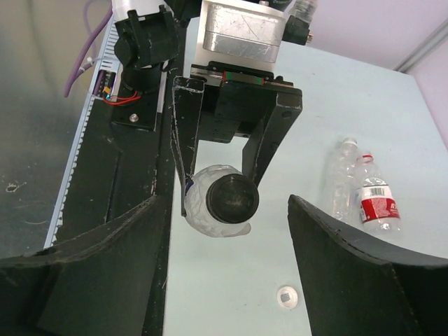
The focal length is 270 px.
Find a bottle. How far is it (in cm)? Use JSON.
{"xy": [380, 216], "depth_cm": 48.4}
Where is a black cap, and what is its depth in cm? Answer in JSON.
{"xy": [232, 195], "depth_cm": 15.9}
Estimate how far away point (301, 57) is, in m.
0.709
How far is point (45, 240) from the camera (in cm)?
35.4
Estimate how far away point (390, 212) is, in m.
0.488
